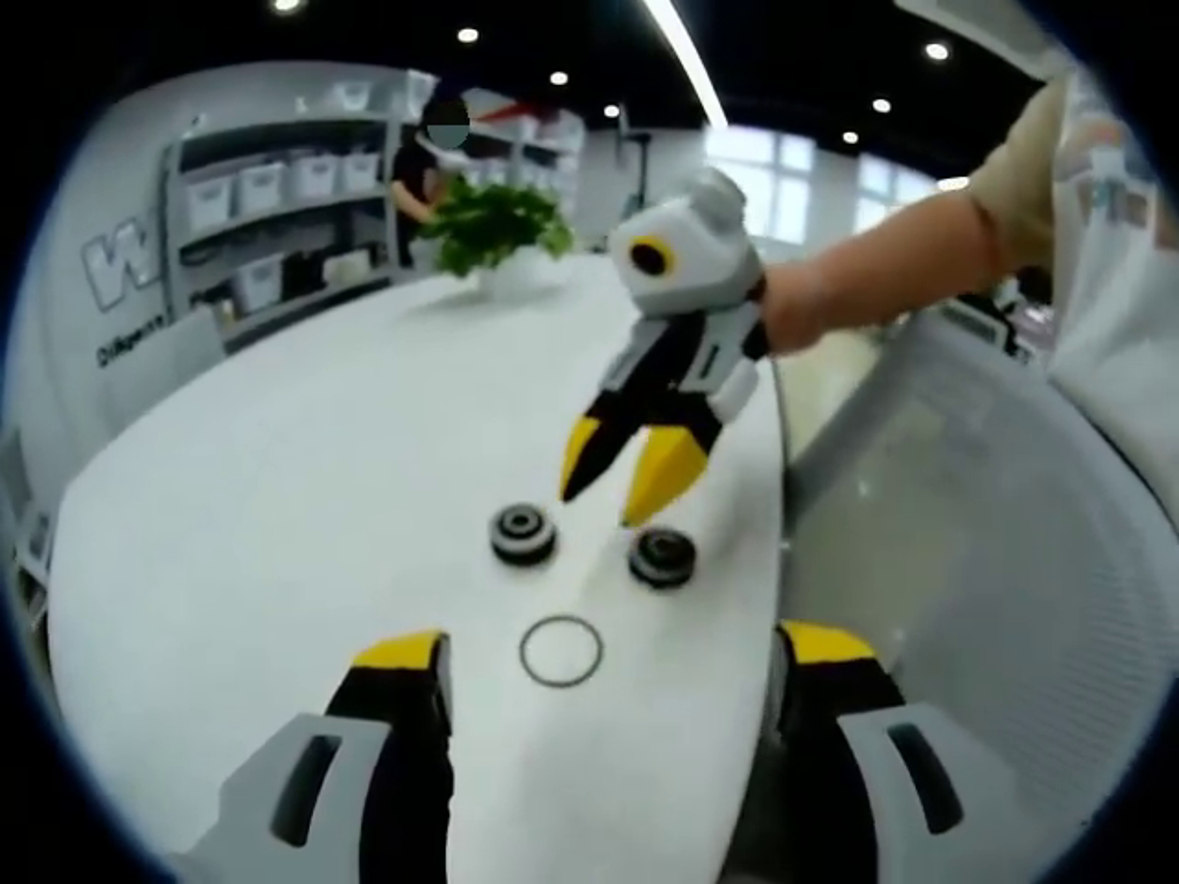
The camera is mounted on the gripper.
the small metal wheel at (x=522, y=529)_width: 41 mm.
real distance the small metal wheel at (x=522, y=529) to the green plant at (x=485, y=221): 721 mm.
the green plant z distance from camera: 688 mm.
